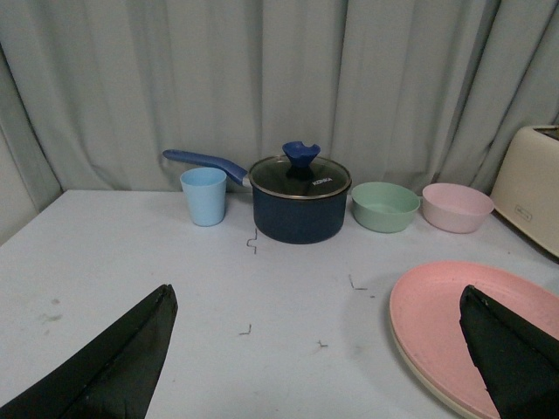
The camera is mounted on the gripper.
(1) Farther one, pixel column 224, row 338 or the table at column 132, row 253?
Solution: table at column 132, row 253
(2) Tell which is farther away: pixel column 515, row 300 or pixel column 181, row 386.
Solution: pixel column 515, row 300
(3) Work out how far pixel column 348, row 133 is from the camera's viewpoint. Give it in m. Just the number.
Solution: 0.616
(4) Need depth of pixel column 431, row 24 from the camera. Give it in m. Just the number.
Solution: 0.527
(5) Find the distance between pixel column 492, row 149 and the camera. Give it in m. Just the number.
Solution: 0.640
